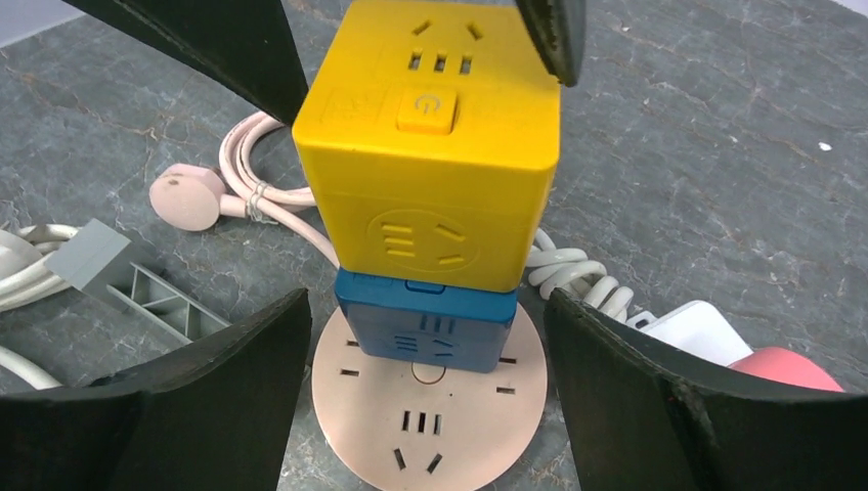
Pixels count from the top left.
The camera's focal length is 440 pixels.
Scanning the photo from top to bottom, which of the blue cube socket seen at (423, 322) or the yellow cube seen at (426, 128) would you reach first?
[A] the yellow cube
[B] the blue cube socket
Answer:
A
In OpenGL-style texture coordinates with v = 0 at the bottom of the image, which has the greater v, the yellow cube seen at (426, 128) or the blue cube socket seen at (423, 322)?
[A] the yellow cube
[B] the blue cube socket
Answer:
A
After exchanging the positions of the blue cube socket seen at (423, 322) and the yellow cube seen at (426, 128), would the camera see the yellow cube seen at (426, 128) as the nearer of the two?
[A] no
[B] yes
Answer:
A
